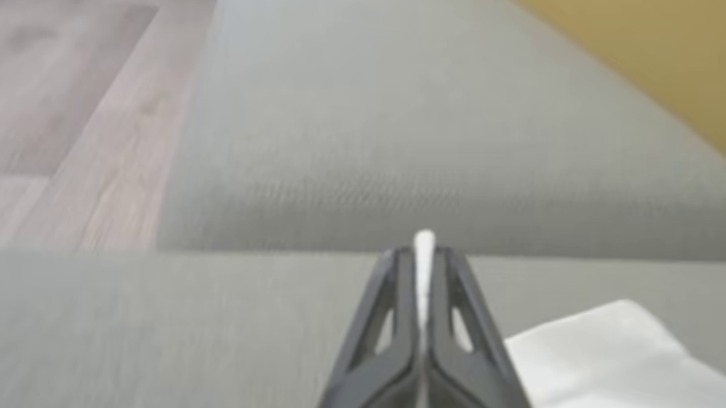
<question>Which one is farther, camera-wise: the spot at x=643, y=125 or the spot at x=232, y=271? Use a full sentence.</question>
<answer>Ranking the spot at x=643, y=125 and the spot at x=232, y=271 by depth, the farther comes out as the spot at x=643, y=125.</answer>
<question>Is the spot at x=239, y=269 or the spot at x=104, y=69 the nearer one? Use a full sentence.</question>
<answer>Looking at the spot at x=239, y=269 and the spot at x=104, y=69, what sits nearer the lens is the spot at x=239, y=269.</answer>
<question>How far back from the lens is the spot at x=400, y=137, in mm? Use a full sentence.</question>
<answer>The range from the camera to the spot at x=400, y=137 is 564 millimeters.</answer>
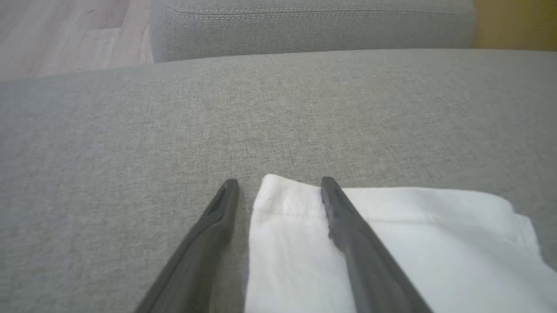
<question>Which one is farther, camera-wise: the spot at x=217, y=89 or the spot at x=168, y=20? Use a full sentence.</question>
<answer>Ranking the spot at x=217, y=89 and the spot at x=168, y=20 by depth, the farther comes out as the spot at x=168, y=20.</answer>
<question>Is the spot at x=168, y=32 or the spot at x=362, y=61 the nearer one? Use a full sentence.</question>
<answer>Looking at the spot at x=168, y=32 and the spot at x=362, y=61, what sits nearer the lens is the spot at x=362, y=61.</answer>
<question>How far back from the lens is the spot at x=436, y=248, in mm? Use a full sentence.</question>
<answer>The range from the camera to the spot at x=436, y=248 is 85 millimeters.</answer>
